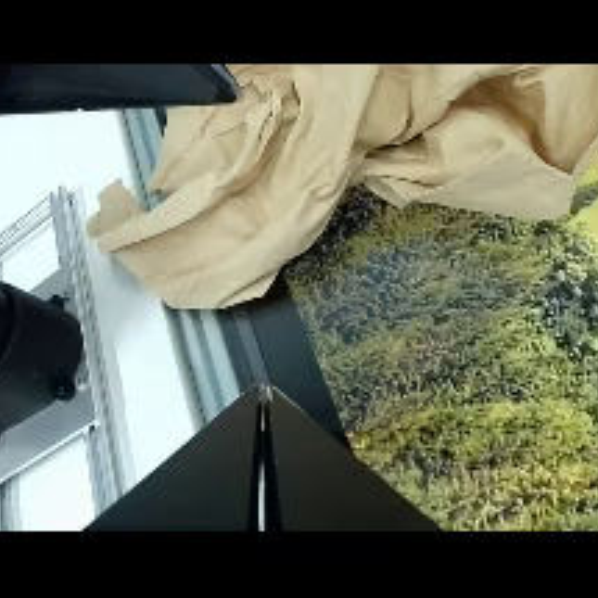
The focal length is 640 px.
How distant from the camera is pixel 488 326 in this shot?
41.0cm

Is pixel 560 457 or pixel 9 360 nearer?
pixel 560 457

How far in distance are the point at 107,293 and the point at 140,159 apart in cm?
16.4

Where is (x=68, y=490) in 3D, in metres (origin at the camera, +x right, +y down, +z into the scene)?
(-0.205, 0.170, 0.547)

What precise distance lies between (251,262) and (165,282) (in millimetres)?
109

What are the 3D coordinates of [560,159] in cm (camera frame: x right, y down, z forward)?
(16.9, -9.0, 43.1)

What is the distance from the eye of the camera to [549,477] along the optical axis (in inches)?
13.88

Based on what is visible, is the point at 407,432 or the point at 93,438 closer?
the point at 407,432

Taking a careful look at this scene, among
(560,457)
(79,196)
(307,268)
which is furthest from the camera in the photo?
(79,196)

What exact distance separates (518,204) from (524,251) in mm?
30

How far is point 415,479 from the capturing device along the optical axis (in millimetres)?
388

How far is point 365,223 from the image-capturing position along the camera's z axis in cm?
49.7

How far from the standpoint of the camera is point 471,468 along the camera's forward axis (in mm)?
375

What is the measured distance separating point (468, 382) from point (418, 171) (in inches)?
6.39

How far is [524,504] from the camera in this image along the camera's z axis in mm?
352

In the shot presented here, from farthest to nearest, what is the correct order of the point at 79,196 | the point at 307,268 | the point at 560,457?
the point at 79,196
the point at 307,268
the point at 560,457

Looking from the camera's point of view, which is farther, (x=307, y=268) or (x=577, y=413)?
(x=307, y=268)

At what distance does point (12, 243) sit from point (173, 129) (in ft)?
0.904

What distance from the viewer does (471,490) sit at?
369mm

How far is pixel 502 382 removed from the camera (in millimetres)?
389

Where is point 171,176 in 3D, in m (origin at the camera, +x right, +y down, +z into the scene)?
(-0.127, -0.122, 0.635)

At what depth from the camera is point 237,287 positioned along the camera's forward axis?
1.695 ft

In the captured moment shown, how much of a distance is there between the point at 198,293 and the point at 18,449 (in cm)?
23.4
